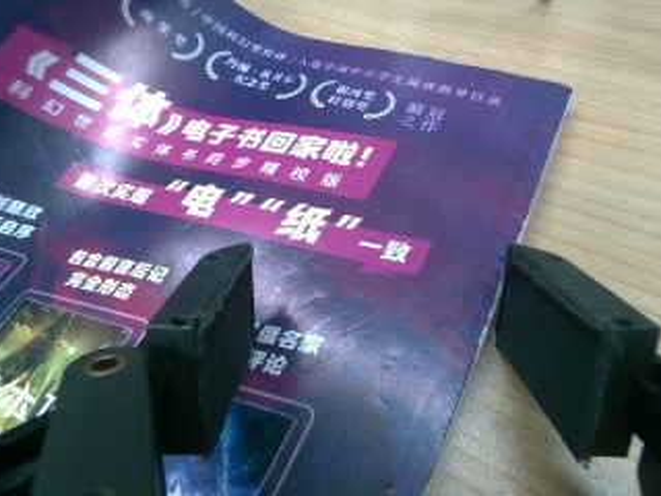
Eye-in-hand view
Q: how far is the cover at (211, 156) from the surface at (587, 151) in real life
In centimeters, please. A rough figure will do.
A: 11 cm.
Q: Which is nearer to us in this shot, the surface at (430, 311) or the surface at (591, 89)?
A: The surface at (430, 311).
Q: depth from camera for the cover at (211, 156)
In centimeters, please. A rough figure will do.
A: 13 cm.
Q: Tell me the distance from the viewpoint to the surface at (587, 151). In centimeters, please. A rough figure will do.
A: 13 cm.
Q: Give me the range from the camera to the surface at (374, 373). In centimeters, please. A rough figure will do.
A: 9 cm.
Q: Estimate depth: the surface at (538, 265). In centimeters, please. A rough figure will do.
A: 8 cm.
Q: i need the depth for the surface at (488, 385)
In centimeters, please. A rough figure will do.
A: 10 cm.
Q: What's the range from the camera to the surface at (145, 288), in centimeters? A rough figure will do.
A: 10 cm.
